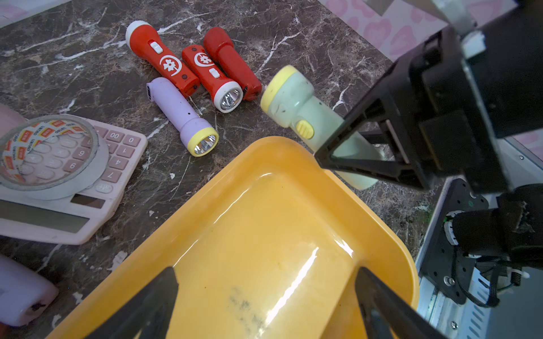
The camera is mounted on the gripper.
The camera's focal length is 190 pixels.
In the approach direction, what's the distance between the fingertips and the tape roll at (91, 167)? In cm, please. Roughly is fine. 13 cm
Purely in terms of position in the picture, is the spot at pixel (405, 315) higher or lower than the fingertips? Lower
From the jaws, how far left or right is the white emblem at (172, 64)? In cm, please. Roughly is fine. 14 cm to the left
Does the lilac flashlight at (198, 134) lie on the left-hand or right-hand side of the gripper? Left
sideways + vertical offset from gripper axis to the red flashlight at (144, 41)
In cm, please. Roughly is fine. 18 cm to the left, 12 cm up
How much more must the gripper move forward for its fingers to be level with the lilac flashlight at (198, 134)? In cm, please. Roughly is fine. 17 cm
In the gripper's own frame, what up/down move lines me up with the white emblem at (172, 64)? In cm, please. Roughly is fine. 9 cm up
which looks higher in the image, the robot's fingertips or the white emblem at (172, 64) The white emblem at (172, 64)
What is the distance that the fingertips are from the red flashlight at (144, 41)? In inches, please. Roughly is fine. 14 in
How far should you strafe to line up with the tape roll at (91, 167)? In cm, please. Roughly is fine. 20 cm to the left
